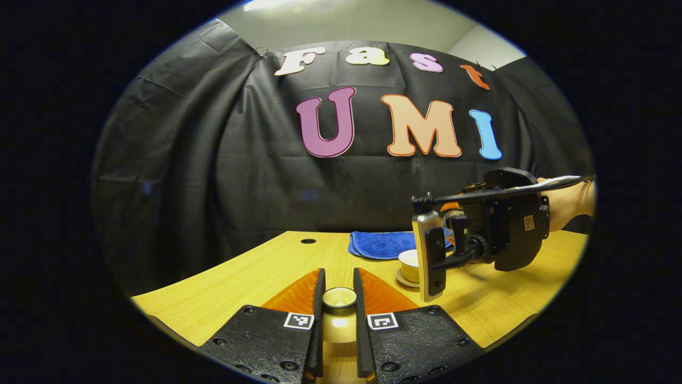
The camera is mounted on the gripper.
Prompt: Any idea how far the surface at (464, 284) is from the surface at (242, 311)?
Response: approximately 31.8 centimetres

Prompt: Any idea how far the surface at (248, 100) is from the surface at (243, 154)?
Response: approximately 33.1 centimetres

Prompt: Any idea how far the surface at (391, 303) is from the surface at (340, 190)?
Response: approximately 57.7 centimetres

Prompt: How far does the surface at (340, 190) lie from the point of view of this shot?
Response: approximately 65.4 centimetres

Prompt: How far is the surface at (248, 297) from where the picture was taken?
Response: approximately 18.2 centimetres

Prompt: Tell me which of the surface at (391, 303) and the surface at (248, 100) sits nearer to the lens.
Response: the surface at (391, 303)

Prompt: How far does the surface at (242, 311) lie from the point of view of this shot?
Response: approximately 6.1 centimetres

